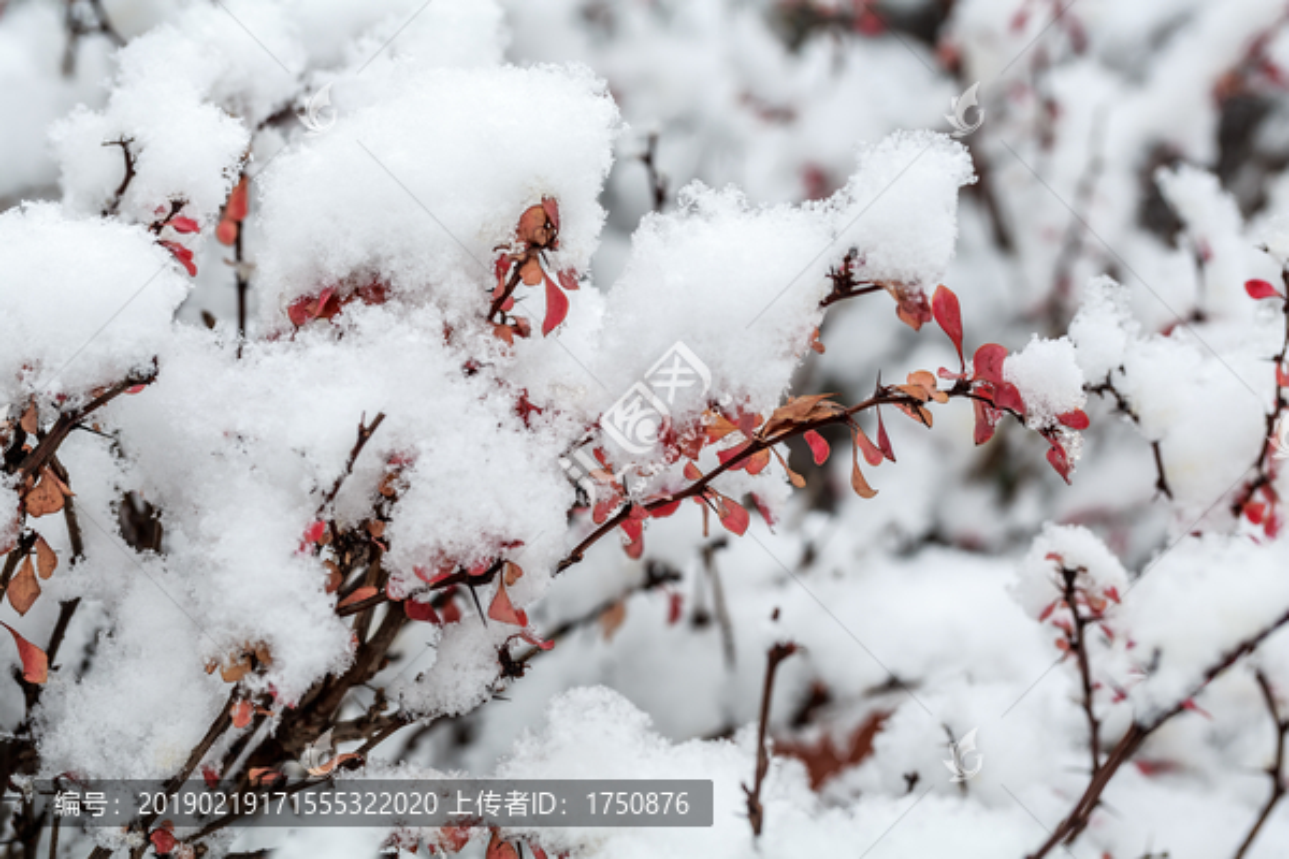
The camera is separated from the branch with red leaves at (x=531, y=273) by 277 mm.
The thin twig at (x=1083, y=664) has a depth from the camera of 403 mm.
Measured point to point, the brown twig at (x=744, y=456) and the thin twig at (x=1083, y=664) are 208 mm apart.
